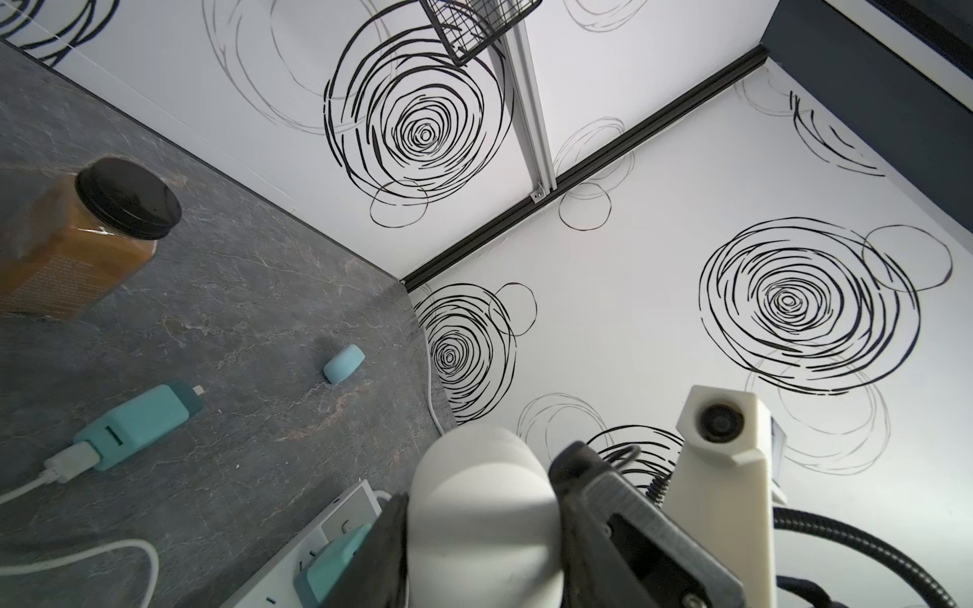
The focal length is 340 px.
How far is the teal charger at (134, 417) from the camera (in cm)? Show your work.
Actual span ~ 2.7 cm
Opposite edges: (126, 402), (150, 444)
Apparent span = sqrt((150 - 126)**2 + (444 - 402)**2) = 48 px
Distance from the camera = focal length * actual span / apparent span = 340 * 2.7 / 48 = 19.1 cm
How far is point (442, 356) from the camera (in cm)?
82.7
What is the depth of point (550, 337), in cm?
75.7
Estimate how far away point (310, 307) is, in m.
0.467
